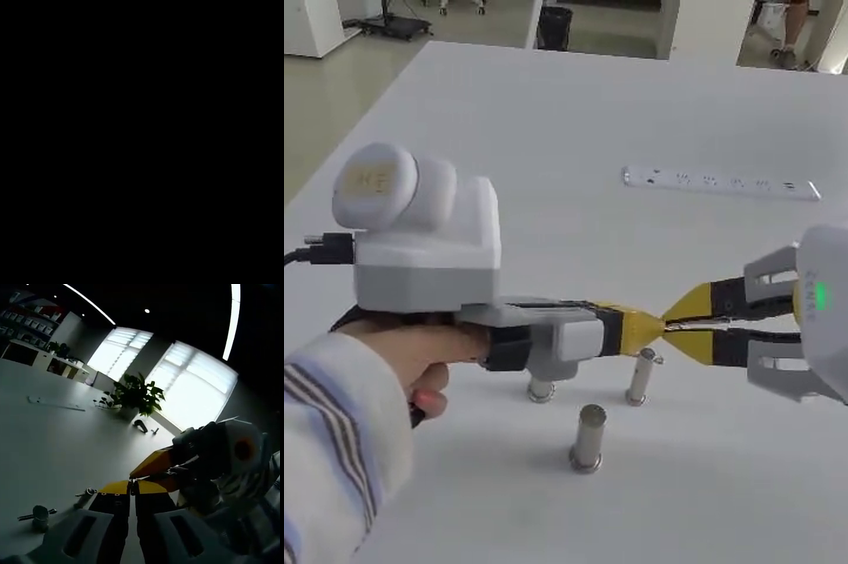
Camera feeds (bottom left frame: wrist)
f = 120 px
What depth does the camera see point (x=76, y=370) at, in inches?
Approximately 102.6 inches
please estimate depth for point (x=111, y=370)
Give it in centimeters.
Approximately 329.0 centimeters
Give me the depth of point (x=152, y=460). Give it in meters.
Approximately 0.125 meters
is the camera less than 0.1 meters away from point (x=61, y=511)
No
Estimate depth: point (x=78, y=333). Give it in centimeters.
Approximately 370.3 centimeters
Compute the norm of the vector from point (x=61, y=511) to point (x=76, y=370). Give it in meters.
Approximately 3.240 meters
